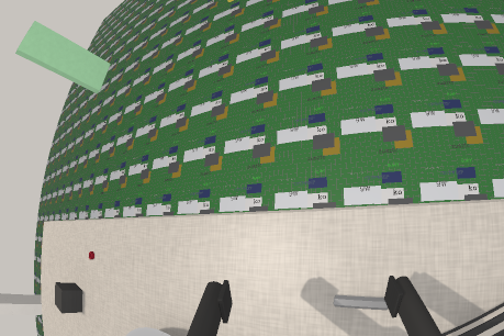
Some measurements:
<question>how should the end effector move to reach the screwdriver at (499, 321), relative to itself
a) 10.0cm right, then 0.5cm down, then 3.3cm back
b) 10.0cm left, then 0.5cm down, then 3.3cm back</question>
<answer>a</answer>
<question>For the fingertips to meet the cube at (68, 298), what sideways, vertical and forward/back shift is required?
a) 31.5cm right, then 13.2cm down, then 9.7cm forward
b) 31.5cm right, then 13.2cm up, then 9.7cm forward
c) 31.5cm left, then 13.2cm up, then 9.7cm forward
d) 31.5cm left, then 13.2cm down, then 9.7cm forward</question>
<answer>d</answer>
<question>From what the wrist cam shows, up or down to be dead-on pixel (177, 315)?
a) up
b) down</question>
<answer>b</answer>
<question>how far r the fingers from the driver bit at (360, 302)
a) 2.1cm
b) 3.7cm
c) 6.7cm
d) 11.9cm</question>
<answer>b</answer>
<question>how far forward must the claw go to be level with pixel (177, 315)
a) 0.7cm
b) 1.3cm
c) 5.3cm
d) 2.7cm</question>
<answer>c</answer>
<question>How far is the fingertip position from pixel (374, 281)?
a) 4.6cm
b) 10.0cm</question>
<answer>a</answer>
<question>How far from the camera would you say pixel (247, 265) is?
a) 30.2cm
b) 18.6cm</question>
<answer>b</answer>
